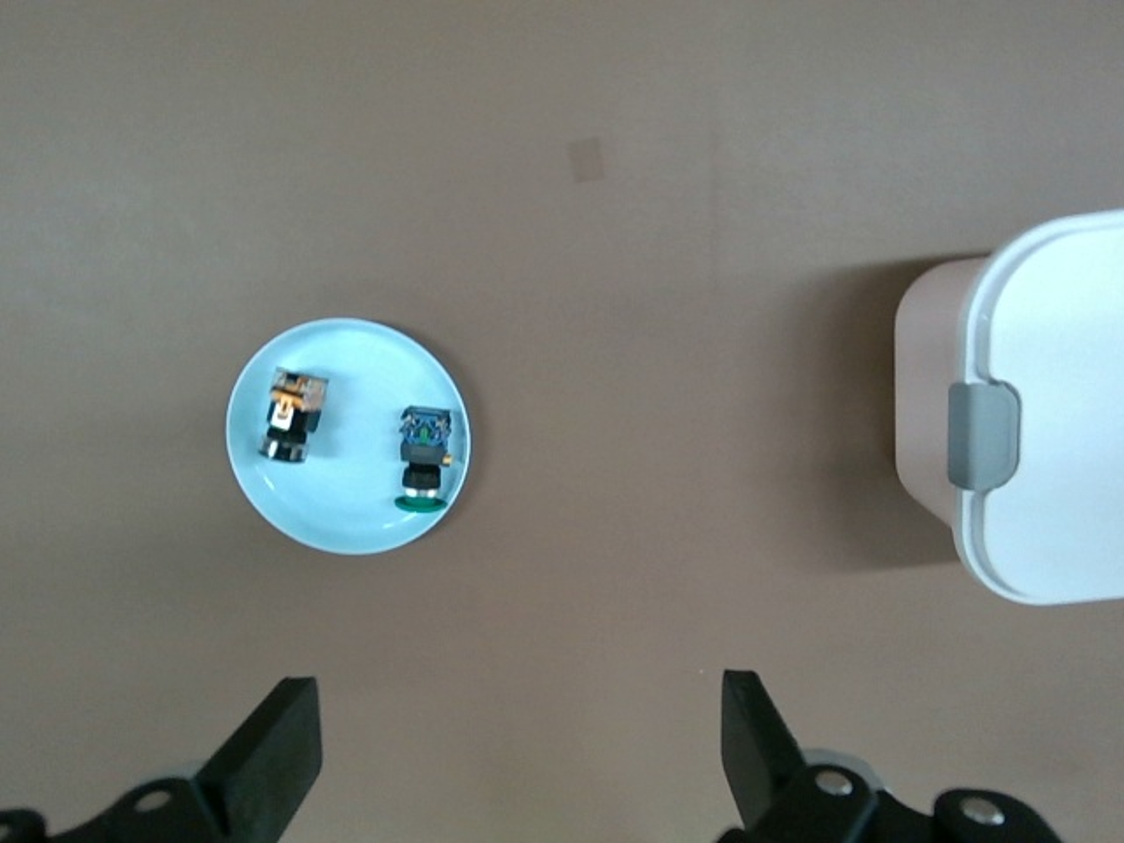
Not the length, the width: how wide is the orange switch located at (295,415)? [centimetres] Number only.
3.5
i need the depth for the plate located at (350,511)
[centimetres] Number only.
54.1
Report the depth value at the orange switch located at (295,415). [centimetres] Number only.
49.1
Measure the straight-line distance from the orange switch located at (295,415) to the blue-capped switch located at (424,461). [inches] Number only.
3.8
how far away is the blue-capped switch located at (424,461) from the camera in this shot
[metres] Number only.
0.509
